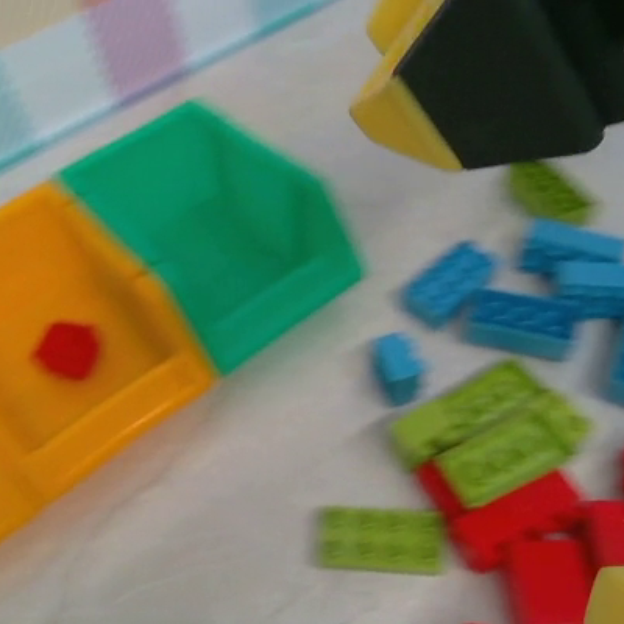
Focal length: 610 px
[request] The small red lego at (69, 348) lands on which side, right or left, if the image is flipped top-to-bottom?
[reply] left
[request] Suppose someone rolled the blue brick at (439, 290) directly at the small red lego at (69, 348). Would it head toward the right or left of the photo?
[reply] left
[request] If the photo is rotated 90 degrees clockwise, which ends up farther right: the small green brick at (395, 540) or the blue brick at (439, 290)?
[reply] the blue brick
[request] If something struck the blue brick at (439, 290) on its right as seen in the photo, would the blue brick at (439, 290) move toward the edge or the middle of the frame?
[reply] the middle
